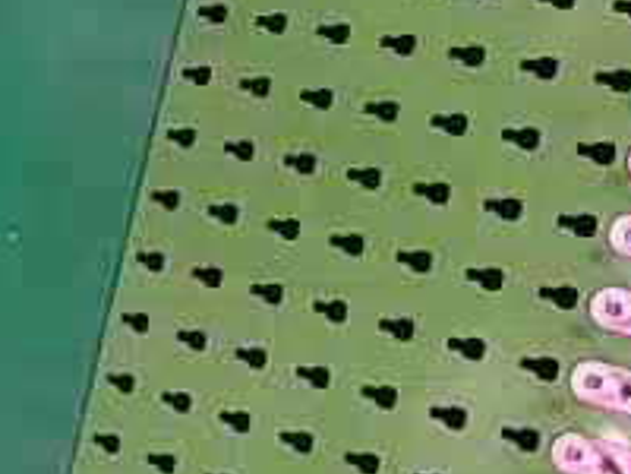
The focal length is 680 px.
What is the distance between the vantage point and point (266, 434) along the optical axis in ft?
1.755

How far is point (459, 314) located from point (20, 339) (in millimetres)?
317

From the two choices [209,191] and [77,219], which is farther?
[209,191]

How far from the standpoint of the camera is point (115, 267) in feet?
1.870

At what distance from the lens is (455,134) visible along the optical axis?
538 mm

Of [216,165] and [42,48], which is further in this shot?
[216,165]

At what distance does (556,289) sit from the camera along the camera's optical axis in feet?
1.694

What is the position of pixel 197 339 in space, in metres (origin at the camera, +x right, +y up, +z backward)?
(-0.100, -0.087, -0.570)

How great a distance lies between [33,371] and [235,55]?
0.971 feet

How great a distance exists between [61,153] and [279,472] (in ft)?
0.956

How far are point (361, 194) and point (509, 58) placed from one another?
14.8cm

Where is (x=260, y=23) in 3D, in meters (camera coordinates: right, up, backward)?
(-0.046, 0.176, -0.572)

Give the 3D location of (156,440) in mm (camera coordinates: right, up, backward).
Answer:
(-133, -170, -556)

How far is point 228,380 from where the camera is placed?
546mm

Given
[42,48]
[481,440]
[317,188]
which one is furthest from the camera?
[317,188]

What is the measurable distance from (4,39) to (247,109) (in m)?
0.210

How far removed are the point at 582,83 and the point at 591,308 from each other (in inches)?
6.36

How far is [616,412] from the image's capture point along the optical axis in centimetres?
47.8

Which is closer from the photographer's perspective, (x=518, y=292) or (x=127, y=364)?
(x=518, y=292)

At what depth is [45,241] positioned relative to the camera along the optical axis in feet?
1.543

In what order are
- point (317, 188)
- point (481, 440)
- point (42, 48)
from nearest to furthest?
point (42, 48), point (481, 440), point (317, 188)

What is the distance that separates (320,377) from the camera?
54.4 cm

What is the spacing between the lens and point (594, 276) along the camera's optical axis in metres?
0.490
